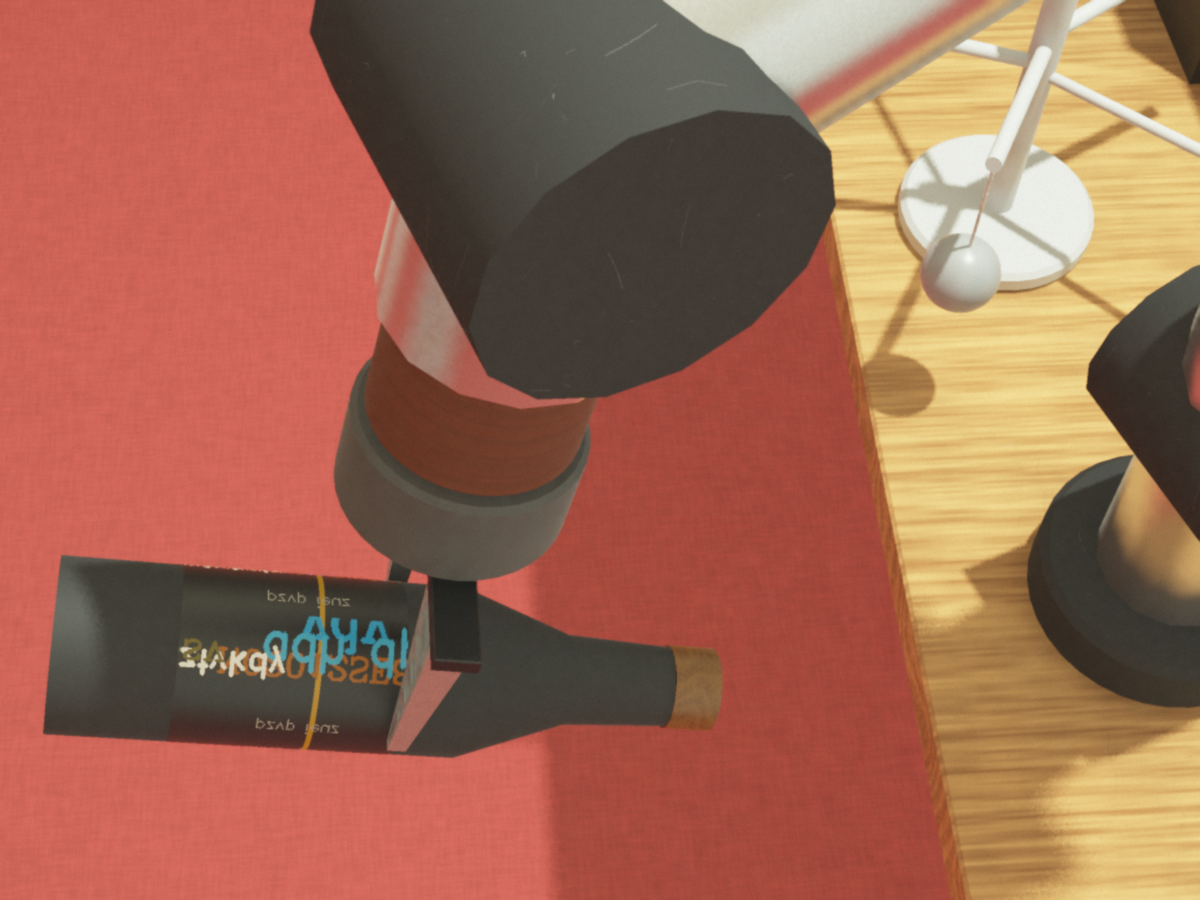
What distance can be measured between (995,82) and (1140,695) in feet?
1.365

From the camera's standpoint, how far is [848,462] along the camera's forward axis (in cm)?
189.9

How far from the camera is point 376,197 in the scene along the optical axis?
6.784 ft

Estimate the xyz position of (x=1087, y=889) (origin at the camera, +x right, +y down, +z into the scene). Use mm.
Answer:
(220, 199, 882)

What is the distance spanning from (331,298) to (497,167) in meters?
1.571

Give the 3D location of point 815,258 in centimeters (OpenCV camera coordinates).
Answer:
(22.6, -20.1, 204.4)

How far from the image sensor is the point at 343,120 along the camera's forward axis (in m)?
2.129

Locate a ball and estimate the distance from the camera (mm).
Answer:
(960, 273), 948 mm

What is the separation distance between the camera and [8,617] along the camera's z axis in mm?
1766

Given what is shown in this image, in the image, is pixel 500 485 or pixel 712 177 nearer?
pixel 712 177

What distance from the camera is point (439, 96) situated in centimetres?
45.6

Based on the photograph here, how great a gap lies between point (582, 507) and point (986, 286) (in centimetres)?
93.7

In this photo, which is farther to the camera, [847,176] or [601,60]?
[847,176]

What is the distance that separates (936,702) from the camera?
933 millimetres

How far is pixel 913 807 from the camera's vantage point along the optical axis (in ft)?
5.562

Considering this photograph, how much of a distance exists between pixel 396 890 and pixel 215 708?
1035mm

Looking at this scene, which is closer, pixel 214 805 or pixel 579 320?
pixel 579 320

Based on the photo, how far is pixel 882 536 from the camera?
1.014m
